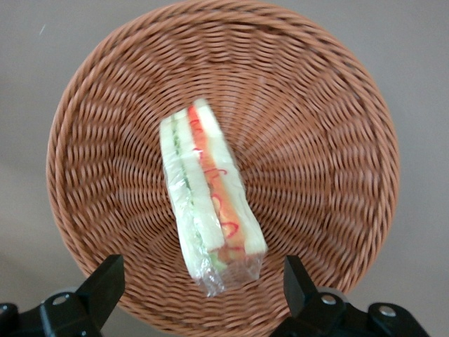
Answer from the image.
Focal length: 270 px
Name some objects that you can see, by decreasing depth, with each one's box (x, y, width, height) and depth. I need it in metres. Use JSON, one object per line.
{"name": "brown wicker basket", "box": [47, 0, 351, 336], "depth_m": 0.255}
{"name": "wrapped sandwich", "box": [160, 100, 107, 196], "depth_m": 0.157}

